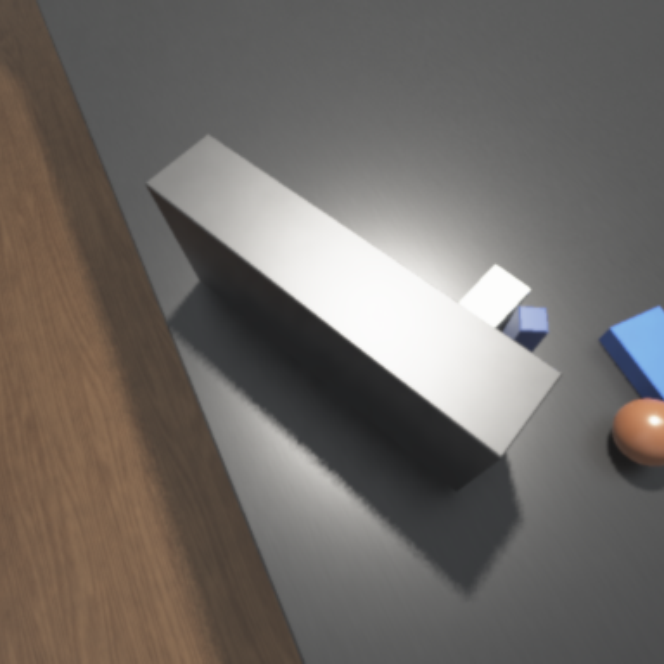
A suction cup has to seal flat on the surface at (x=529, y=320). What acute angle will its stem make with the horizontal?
88°
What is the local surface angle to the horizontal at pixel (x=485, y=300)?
0°
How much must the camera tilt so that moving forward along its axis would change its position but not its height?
64°
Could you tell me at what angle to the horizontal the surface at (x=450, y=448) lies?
90°
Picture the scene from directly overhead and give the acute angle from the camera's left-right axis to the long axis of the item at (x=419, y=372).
41°
